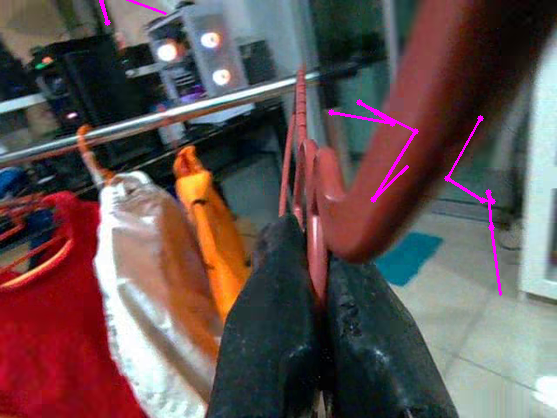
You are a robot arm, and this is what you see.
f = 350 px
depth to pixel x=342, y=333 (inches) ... 2.4
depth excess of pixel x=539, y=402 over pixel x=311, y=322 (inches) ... 31.0
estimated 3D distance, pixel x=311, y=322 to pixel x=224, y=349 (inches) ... 0.6
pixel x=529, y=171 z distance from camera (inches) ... 35.6
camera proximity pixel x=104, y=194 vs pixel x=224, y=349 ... pixel x=224, y=349
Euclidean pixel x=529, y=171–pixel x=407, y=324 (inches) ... 41.8
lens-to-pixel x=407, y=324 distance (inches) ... 2.4
